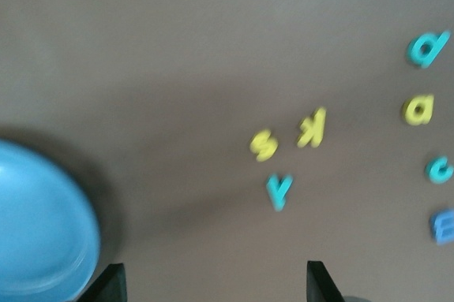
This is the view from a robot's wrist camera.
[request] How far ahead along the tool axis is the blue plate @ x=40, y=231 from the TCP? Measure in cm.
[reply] 14.3 centimeters
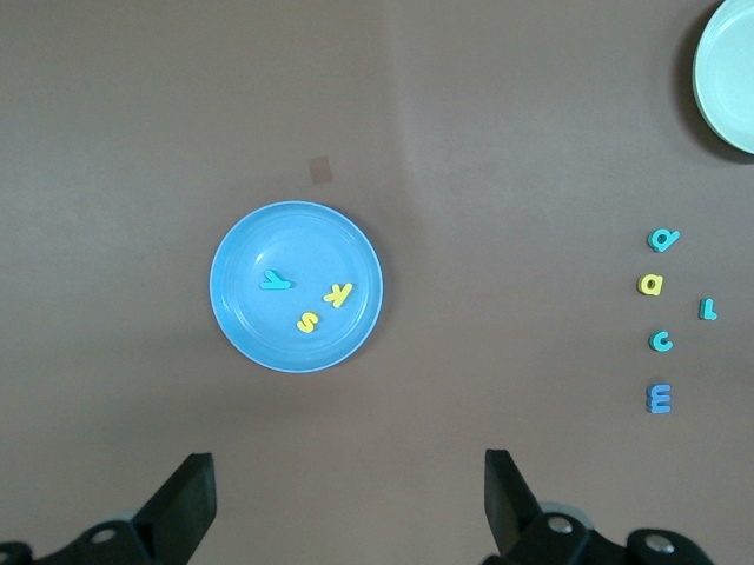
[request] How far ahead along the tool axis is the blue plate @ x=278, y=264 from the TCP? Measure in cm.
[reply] 37.9 centimeters
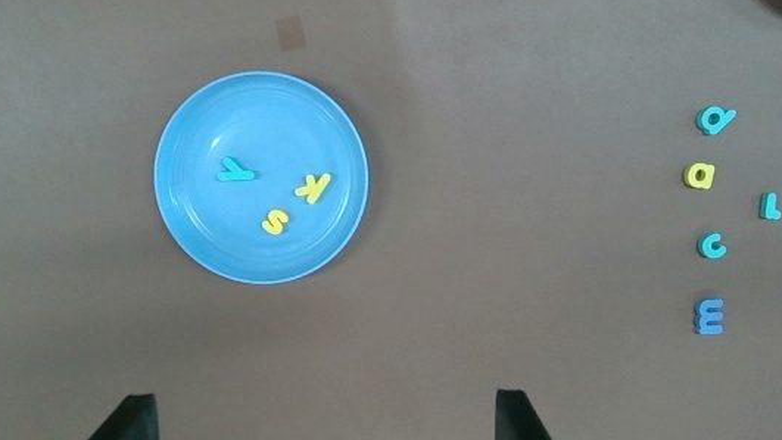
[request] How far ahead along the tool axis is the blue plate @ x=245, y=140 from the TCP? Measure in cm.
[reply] 38.5 centimeters
